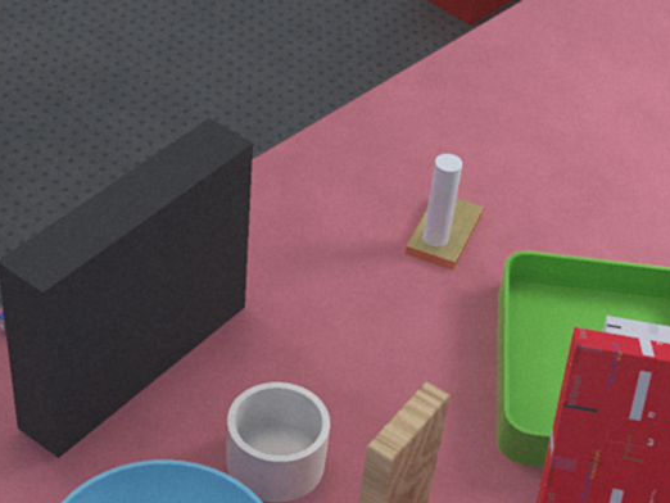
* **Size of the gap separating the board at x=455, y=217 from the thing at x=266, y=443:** 17.1 cm
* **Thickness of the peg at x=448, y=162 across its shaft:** 1.7 cm
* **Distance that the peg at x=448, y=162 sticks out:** 6.6 cm
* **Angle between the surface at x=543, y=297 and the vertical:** 90°
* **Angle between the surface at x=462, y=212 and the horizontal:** 0°
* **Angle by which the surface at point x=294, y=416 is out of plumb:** 1°
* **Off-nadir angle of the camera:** 47°
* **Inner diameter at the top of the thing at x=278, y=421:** 4.9 cm
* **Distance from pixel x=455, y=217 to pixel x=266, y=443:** 23.6 cm
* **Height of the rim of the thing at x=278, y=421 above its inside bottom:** 3.3 cm
